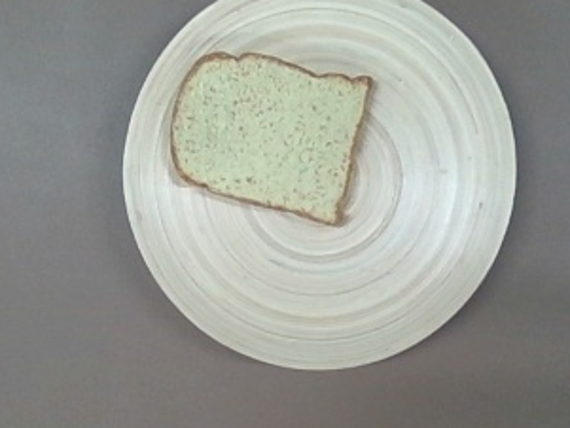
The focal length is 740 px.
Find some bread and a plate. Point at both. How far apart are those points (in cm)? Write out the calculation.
Bread: pixel (267, 129), depth ≈ 56.7 cm
Plate: pixel (292, 290), depth ≈ 60.7 cm
Offset in the image plane ≈ 12.4 cm
Depth offset = 60.7 - 56.7 = 4.0 cm
Total distance = √(offset in the image plane² + depth offset²) = √(12.4² + 4.0²) = 13.0 cm
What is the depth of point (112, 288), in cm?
63.0
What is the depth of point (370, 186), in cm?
59.9
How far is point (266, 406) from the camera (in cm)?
64.2
